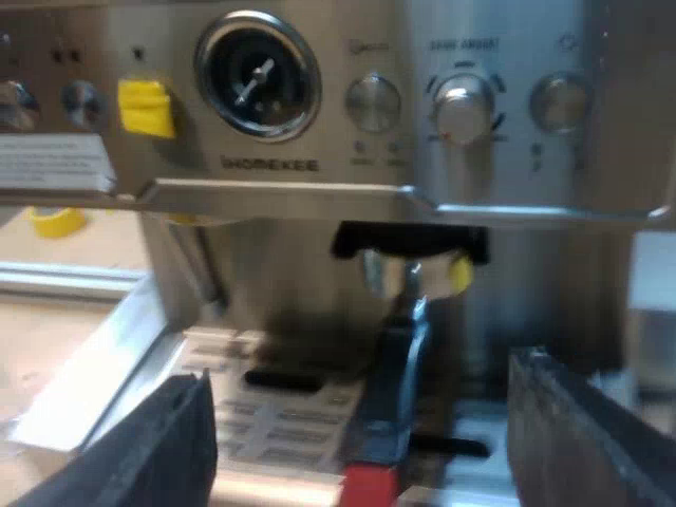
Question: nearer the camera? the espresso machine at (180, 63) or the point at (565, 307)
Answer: The espresso machine at (180, 63).

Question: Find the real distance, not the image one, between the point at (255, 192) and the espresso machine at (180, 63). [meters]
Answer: 0.054 meters.

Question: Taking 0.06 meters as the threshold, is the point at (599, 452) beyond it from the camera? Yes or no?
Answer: Yes.

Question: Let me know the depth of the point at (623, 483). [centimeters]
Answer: 7.6 centimeters.

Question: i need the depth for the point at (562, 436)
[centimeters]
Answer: 9.4 centimeters.

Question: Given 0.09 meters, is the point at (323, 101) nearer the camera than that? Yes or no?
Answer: No.

